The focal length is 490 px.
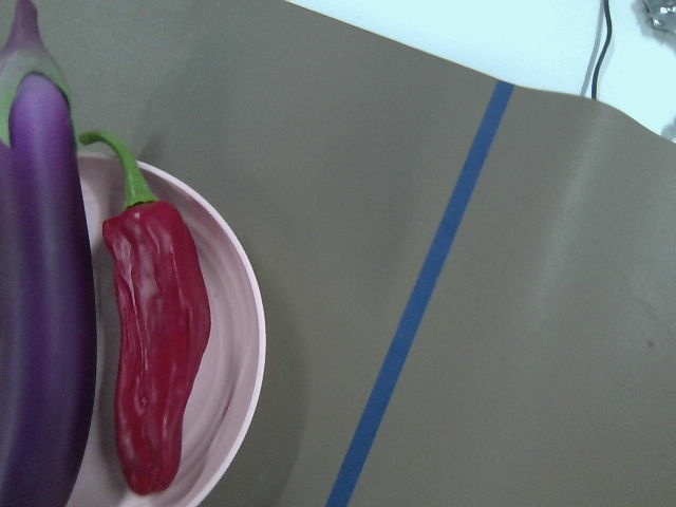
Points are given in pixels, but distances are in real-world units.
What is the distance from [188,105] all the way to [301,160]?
7.4cm

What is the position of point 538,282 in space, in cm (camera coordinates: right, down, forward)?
(10.6, 1.4, 25.9)

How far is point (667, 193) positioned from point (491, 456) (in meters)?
0.17

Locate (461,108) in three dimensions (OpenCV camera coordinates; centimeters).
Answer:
(7.0, -8.4, 27.9)

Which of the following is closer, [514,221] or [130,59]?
[514,221]

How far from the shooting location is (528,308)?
0.26 meters

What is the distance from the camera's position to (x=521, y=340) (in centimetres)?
25.3

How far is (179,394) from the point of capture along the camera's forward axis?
21.8 cm

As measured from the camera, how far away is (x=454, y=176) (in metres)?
0.27

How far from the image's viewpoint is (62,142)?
21.7 centimetres

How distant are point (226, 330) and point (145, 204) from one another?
0.07m

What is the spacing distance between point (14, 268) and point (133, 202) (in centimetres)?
5.7

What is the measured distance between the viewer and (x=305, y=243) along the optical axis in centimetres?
26.5

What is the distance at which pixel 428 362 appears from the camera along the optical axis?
251 millimetres

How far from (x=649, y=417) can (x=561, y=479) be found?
0.06m

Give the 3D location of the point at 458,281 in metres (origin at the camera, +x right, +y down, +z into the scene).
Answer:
(0.064, 0.014, 0.259)

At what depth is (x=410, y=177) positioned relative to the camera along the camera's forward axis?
10.69 inches

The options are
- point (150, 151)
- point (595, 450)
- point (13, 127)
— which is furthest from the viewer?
point (150, 151)

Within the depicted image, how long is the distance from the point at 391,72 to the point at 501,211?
4.03 inches

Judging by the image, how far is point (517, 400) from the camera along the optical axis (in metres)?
0.25

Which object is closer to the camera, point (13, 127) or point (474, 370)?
point (13, 127)

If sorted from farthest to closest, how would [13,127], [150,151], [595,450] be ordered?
[150,151] > [595,450] > [13,127]

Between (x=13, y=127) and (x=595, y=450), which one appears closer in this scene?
(x=13, y=127)
